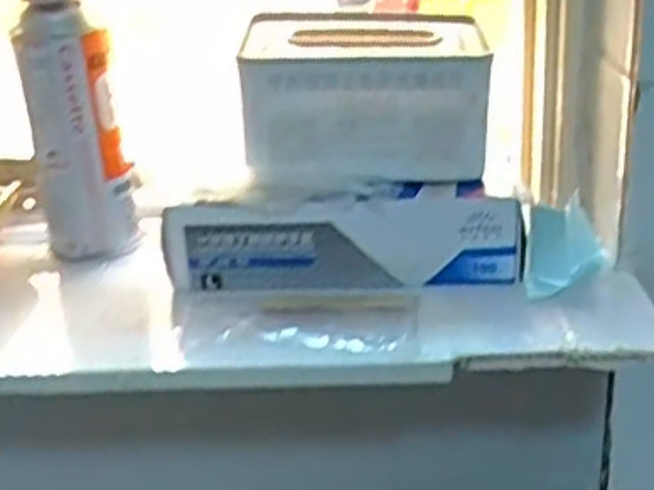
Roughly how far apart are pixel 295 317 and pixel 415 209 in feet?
0.318

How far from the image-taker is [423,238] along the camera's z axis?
605mm

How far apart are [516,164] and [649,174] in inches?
8.01

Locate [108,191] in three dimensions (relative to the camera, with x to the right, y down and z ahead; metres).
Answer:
(-0.147, -0.036, 0.669)

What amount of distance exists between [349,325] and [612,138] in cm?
22.8

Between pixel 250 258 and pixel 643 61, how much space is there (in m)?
0.260

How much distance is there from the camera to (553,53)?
66.6cm

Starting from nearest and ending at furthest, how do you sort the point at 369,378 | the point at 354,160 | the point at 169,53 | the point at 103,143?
the point at 369,378 → the point at 354,160 → the point at 103,143 → the point at 169,53

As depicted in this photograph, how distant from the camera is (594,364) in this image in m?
0.542

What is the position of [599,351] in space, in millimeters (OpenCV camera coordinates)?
(148, 58, 537)

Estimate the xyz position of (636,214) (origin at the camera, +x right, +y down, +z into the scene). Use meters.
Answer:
(0.190, -0.019, 0.605)

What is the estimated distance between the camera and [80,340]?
699mm

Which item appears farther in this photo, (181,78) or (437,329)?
(181,78)

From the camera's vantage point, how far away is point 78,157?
2.148ft

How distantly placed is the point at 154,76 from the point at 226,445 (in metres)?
0.913

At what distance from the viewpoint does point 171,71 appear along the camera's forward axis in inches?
58.14

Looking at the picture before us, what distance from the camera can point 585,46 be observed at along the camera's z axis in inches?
24.94

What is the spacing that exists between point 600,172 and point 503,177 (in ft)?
0.398

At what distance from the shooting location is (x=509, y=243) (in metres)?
0.603

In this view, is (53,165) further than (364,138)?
Yes

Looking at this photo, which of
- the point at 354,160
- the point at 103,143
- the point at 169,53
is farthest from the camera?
the point at 169,53

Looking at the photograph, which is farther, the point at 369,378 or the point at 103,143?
the point at 103,143

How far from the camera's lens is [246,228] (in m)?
0.610
